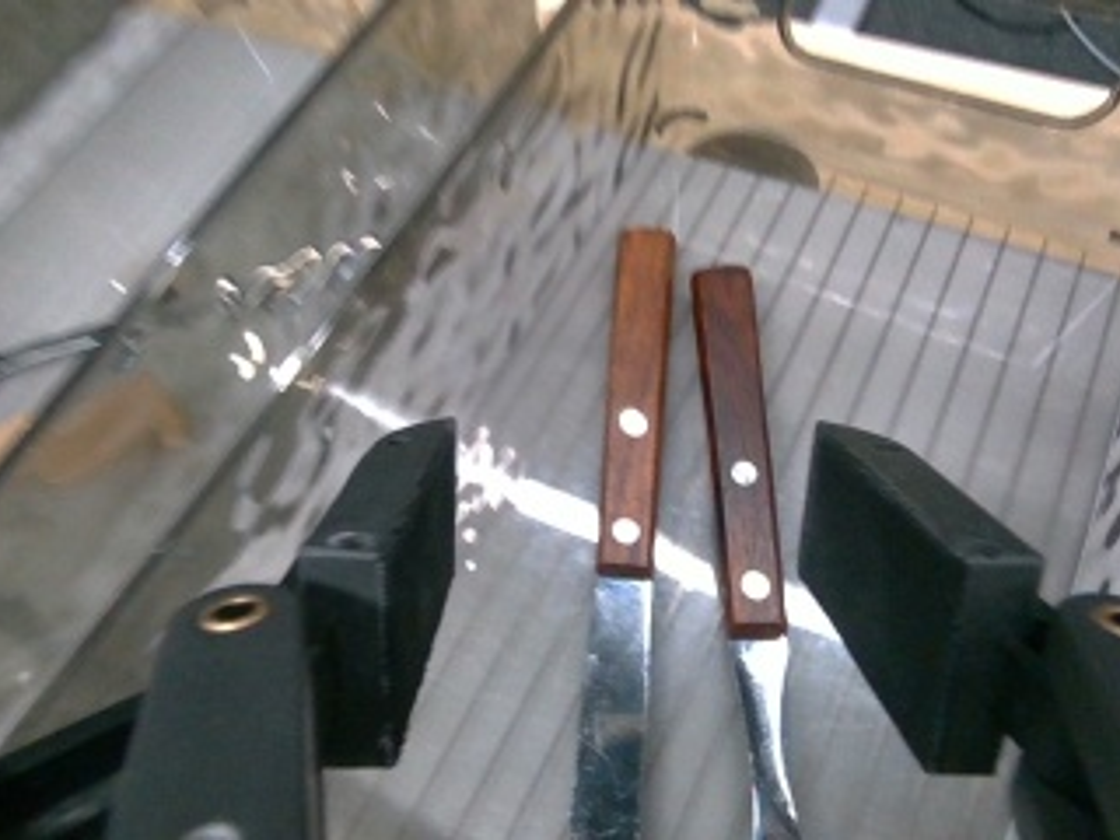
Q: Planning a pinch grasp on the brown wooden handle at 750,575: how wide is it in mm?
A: Approximately 13 millimeters.
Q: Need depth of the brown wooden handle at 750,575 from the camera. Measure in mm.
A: The brown wooden handle at 750,575 sits about 170 millimeters away.
